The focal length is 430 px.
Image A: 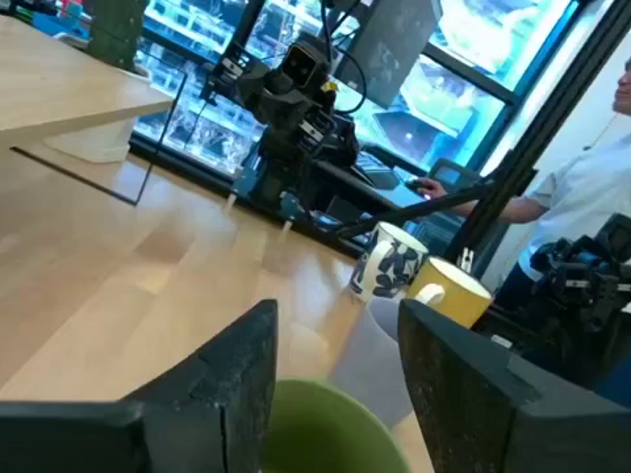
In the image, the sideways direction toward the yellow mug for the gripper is right.
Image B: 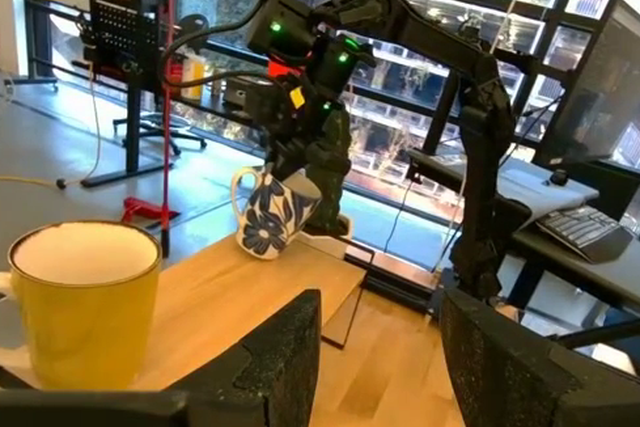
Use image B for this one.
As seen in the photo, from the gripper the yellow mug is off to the left.
